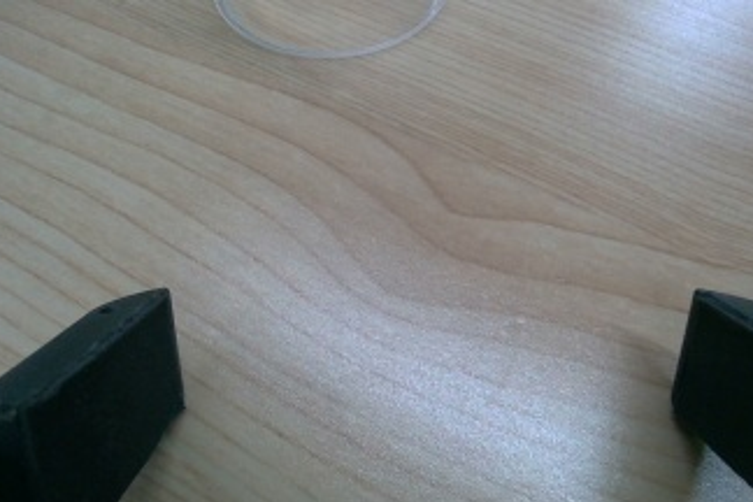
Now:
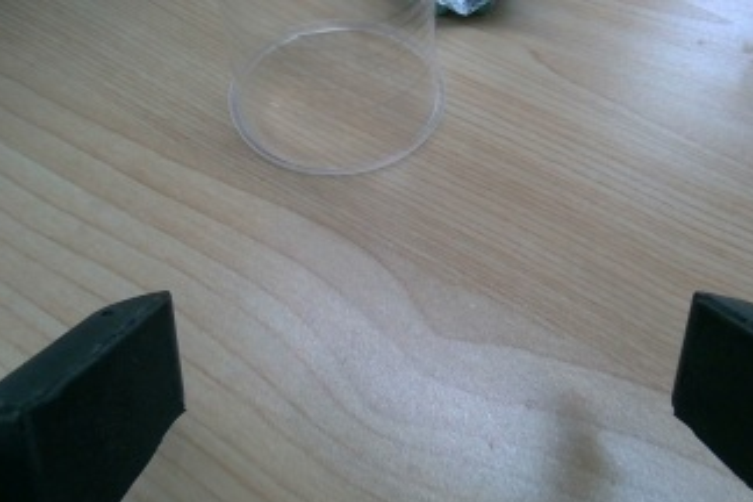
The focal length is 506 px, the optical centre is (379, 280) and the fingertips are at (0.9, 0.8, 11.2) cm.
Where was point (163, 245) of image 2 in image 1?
[140, 129]
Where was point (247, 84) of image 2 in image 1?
out of view
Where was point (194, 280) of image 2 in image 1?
[177, 164]
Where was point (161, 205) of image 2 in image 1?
[138, 91]
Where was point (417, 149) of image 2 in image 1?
[420, 32]
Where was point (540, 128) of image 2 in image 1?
[554, 10]
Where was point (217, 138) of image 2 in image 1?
[199, 25]
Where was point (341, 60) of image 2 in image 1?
out of view
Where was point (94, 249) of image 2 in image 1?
[61, 137]
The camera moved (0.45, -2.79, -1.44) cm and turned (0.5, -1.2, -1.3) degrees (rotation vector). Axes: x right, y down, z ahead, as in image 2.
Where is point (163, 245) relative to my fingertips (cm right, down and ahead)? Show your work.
Match in image 1: (140, 129)
Lens distortion: small
With the camera's turn undone = (140, 129) rotated by (-0.5, 1.2, 1.3) degrees = (157, 130)
Disparity in y = 130 − 245 = -115 px
Pixels from centre = 130 − 280 = -150 px
Depth = (focal length × move down − pixels from centre × move ahead) ÷ disparity = (506 × (-2.79) − (-150) × (-1.44)) ÷ (-115) = (-1411.74 − 216) ÷ (-115) = -1627.74 ÷ (-115) = 14.2 cm
Right of the camera = (x − centre x) × depth ÷ focal length = (163 − 379) × 14.2 ÷ 506 = -6.1 cm
Down from the camera = (y − centre y) × depth ÷ focal length = (245 − 280) × 14.2 ÷ 506 = -1.0 cm
From the fingertips = (right, down, depth) − fingertips = (-6.1, -1.0, 14.2) − (0.9, 0.8, 11.2) = (-7.0, -1.8, 3.0) cm
Would closing now pinch that exact spot? no
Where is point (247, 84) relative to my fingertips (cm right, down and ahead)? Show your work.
Match in image 1: out of view, so can't triangulate
Estimated depth ≈ 17.1 cm
Right of the camera = (x − centre x) × depth ÷ focal length = (247 − 379) × 17.1 ÷ 506 = -4.5 cm
Down from the camera = (y − centre y) × depth ÷ focal length = (84 − 280) × 17.1 ÷ 506 = -6.6 cm
From the fingertips = (right, down, depth) − fingertips = (-4.5, -6.6, 17.1) − (0.9, 0.8, 11.2) = (-5.4, -7.4, 5.9) cm
Would closing now pinch that exact spot? no
